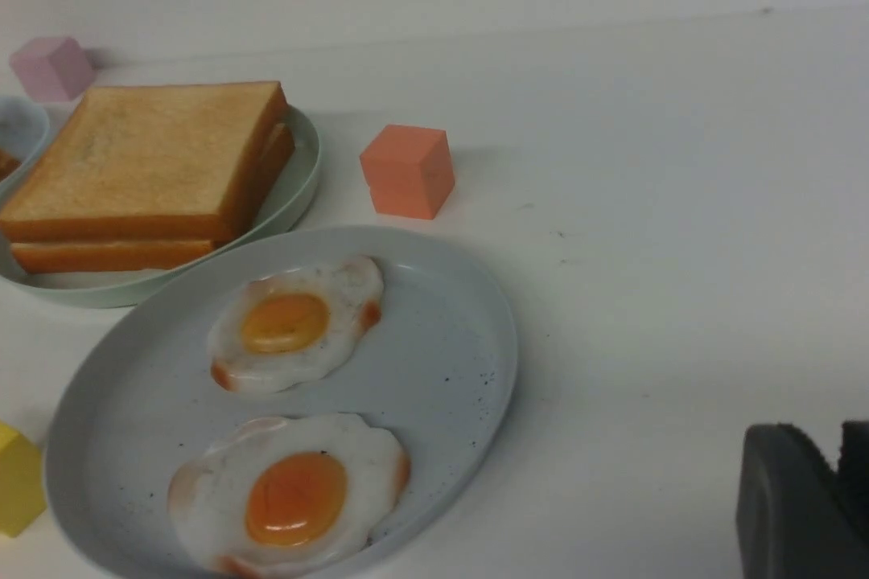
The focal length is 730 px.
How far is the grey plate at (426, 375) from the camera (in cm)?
29.3
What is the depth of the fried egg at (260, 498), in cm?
27.3
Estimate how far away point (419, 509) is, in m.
0.259
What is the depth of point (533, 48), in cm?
53.4
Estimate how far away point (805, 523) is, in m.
0.086
